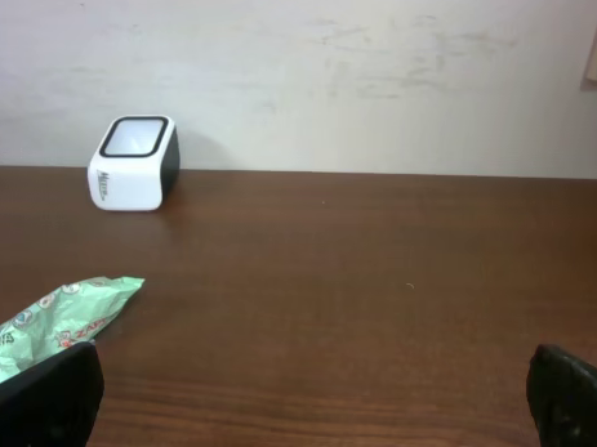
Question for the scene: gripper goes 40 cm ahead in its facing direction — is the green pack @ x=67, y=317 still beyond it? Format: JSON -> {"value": false}
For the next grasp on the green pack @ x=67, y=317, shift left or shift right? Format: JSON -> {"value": "left"}
